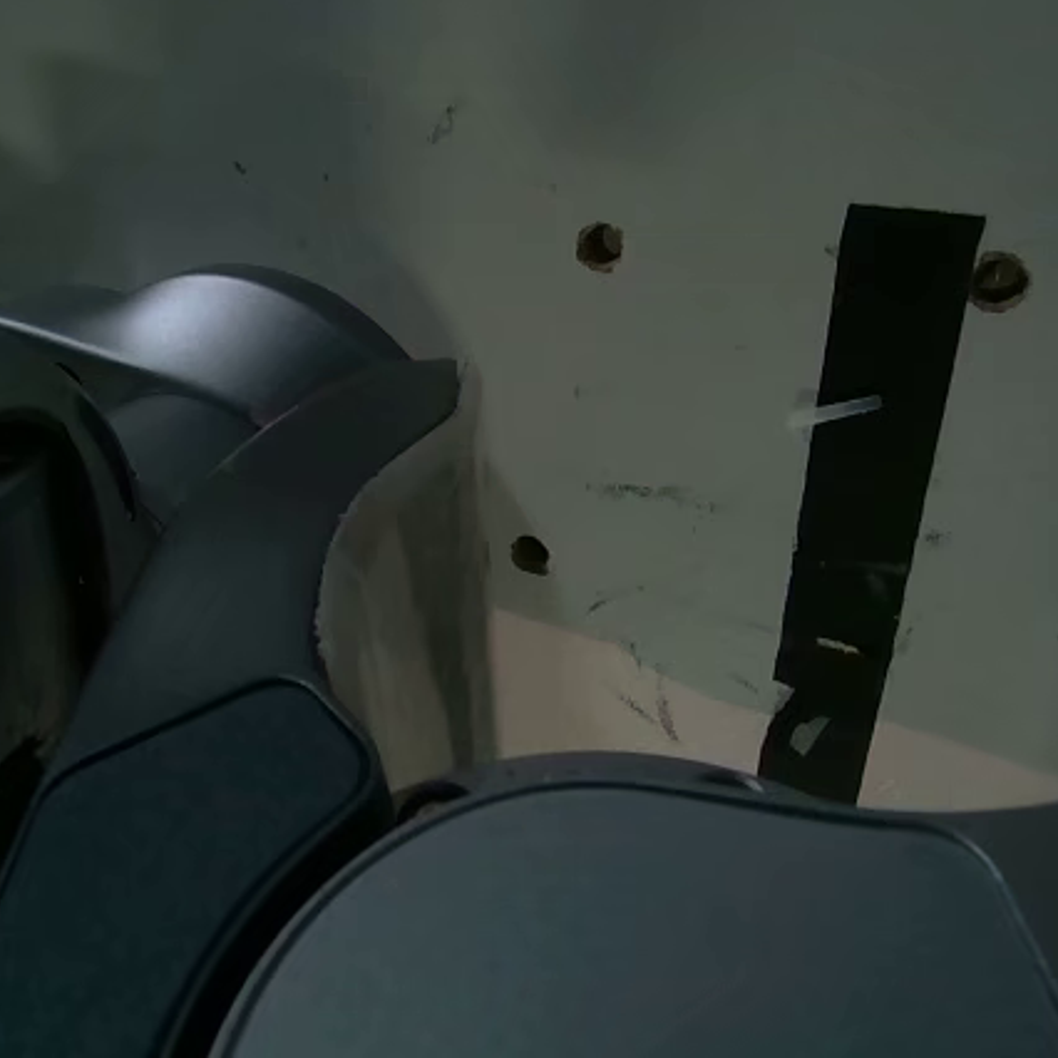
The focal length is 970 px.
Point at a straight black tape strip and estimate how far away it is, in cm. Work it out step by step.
Location: (905, 262)
Edges: (805, 486), (922, 511)
Size in the image = √((922 - 805)² + (511 - 486)²) = 120 px
Real size ≈ 2.0 cm
Distance = focal length × real size / size in the image = 970 × 2.0 / 120 = 16.2 cm
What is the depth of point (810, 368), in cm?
17.1
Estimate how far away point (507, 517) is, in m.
0.21
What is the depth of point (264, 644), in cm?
7.7
